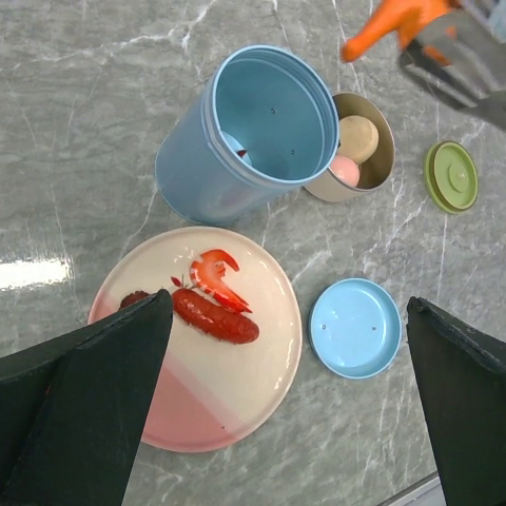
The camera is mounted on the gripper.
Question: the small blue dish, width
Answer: 4.3 inches

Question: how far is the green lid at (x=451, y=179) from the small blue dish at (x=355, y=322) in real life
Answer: 11.5 inches

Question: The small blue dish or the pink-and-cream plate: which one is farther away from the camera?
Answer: the small blue dish

